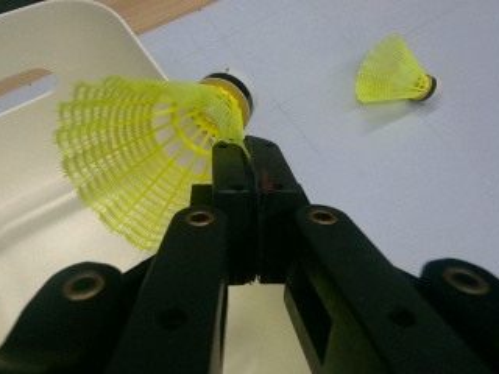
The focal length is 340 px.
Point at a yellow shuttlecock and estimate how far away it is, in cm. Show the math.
Location: (393, 80)
Opposite edges: (394, 36), (396, 98)
Span in pixels = sqrt((396 - 394)^2 + (98 - 36)^2) = 62 px
Real span ≈ 5.9 cm
Depth = focal length * real span / span in pixels = 340 * 5.9 / 62 = 32.4 cm
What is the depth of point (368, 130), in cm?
34.1
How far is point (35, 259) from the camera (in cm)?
27.2
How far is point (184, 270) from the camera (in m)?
0.063
